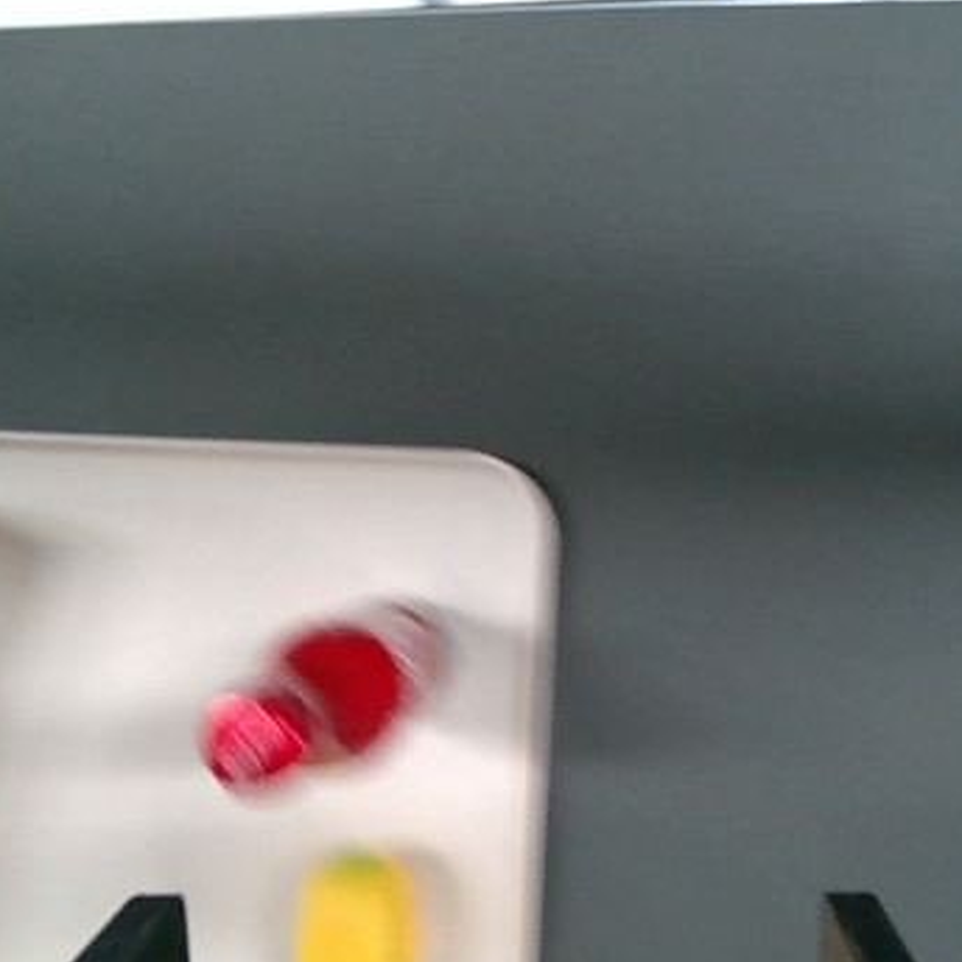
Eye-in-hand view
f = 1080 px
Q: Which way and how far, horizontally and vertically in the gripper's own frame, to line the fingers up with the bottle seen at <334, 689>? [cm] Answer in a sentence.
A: To center the bottle seen at <334, 689> on the tool axis, the gripper moves 7.0 cm left and 2.6 cm down.
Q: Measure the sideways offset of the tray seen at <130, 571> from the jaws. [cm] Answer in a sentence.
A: For the fingers to line up with the tray seen at <130, 571>, the hand should shift 18.1 cm left.
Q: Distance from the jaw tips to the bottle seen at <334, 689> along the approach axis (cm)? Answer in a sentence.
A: Along the gripper's pointing direction, the bottle seen at <334, 689> lies ahead of the fingertips by 21.9 cm.
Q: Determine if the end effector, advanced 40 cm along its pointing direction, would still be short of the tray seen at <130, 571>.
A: no
